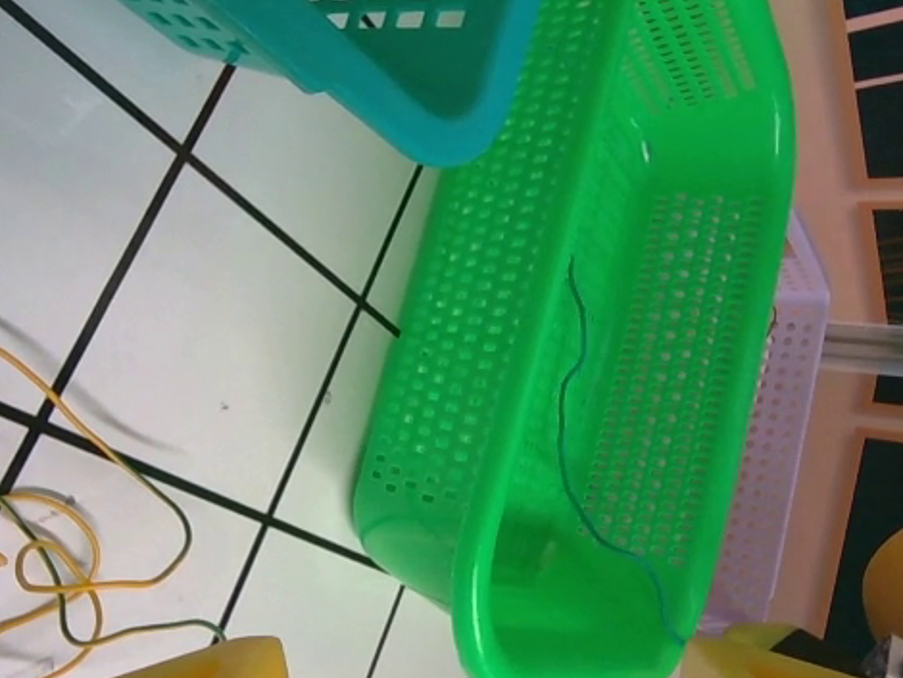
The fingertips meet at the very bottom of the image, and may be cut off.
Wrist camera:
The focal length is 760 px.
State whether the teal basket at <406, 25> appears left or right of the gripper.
left
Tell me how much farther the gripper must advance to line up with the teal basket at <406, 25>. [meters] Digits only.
0.189
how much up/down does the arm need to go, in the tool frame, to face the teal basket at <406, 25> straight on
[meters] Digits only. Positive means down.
-0.071
